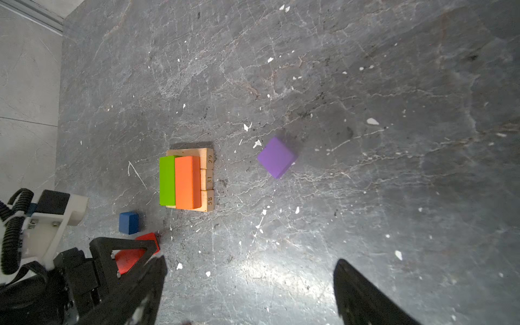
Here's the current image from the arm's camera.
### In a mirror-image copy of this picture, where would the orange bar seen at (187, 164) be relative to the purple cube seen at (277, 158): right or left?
right

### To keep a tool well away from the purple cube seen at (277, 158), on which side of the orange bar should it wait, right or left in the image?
left

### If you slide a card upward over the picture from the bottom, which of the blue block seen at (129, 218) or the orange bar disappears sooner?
the blue block

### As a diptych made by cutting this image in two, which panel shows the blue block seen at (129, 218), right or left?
left

